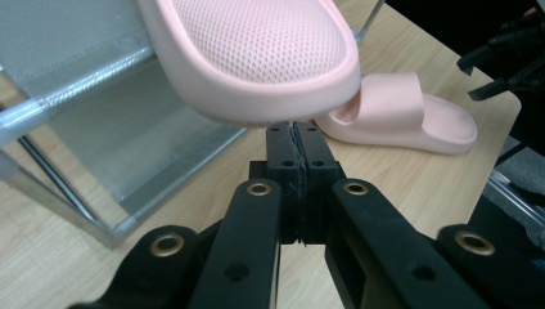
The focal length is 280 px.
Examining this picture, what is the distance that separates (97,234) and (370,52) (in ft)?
1.57

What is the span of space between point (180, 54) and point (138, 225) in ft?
0.68

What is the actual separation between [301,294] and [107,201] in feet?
0.72

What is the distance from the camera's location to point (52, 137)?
0.30m

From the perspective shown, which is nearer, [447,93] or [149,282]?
[149,282]

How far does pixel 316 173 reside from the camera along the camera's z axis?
8.7 centimetres

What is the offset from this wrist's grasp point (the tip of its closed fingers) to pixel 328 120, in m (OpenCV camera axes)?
(0.066, -0.039, 0.247)

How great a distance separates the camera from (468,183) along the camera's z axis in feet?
1.30

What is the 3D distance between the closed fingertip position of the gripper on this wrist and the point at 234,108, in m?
0.05

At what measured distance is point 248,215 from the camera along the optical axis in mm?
68

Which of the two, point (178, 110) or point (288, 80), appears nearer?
point (288, 80)

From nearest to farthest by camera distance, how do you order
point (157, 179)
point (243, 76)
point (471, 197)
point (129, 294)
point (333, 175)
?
point (129, 294) < point (333, 175) < point (243, 76) < point (157, 179) < point (471, 197)

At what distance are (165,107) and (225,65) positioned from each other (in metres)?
0.24

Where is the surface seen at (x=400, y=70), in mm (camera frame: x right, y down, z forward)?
(222, -147, 483)

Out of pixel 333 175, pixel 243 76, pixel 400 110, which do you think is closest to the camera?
pixel 333 175

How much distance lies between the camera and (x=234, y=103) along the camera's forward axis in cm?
14.5

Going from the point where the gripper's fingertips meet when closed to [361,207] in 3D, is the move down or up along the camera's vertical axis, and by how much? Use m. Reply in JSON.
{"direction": "down", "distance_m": 0.018}

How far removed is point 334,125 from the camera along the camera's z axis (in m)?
0.36

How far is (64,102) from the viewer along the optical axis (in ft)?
0.44

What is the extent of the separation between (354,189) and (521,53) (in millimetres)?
451

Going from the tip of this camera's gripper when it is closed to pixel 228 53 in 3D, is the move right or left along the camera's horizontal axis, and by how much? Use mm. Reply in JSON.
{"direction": "left", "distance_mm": 27}

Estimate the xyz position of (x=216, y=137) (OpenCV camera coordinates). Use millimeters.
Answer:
(-69, -22, 344)

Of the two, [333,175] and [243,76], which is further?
[243,76]

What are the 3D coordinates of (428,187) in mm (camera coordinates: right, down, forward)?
(212, 44, 378)

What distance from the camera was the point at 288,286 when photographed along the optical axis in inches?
11.15

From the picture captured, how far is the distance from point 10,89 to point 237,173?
0.902 ft

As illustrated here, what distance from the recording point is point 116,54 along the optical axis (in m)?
0.15
